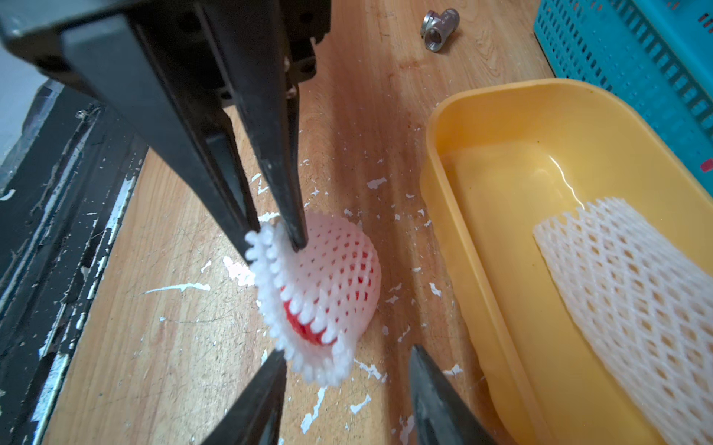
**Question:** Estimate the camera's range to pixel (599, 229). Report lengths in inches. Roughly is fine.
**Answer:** Maybe 7 in.

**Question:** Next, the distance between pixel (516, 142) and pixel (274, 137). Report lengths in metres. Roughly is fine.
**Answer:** Around 0.26 m.

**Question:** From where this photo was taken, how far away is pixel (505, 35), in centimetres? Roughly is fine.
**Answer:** It's 33 cm away.

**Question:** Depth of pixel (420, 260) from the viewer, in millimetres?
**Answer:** It's 209 mm away.

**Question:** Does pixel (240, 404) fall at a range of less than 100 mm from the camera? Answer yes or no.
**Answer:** yes

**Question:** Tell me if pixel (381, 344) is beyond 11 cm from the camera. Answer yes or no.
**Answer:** yes

